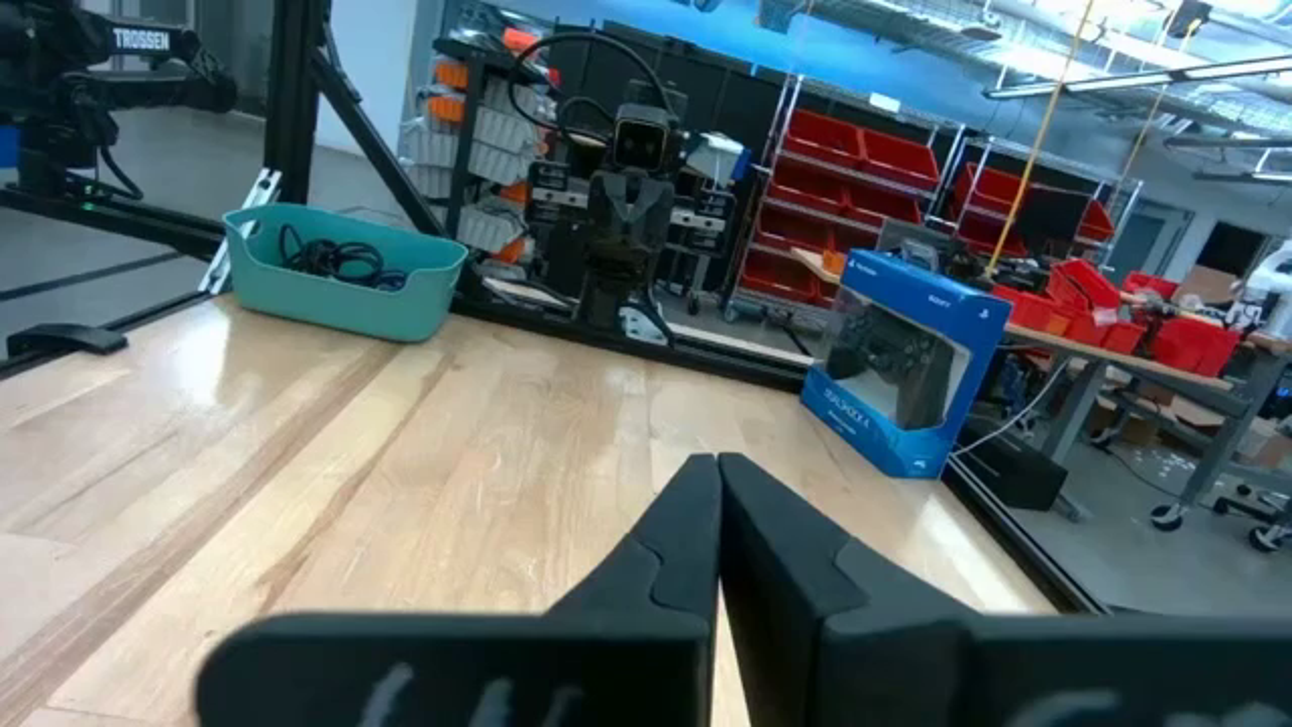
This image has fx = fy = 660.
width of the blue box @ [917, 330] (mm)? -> Somewhere near 150 mm.
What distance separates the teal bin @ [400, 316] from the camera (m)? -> Roughly 0.580 m from the viewpoint.
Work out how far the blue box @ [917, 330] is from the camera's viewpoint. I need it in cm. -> The camera is 59.1 cm from the blue box @ [917, 330].
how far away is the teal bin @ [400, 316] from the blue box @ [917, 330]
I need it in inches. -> Around 18.3 in, point to point.
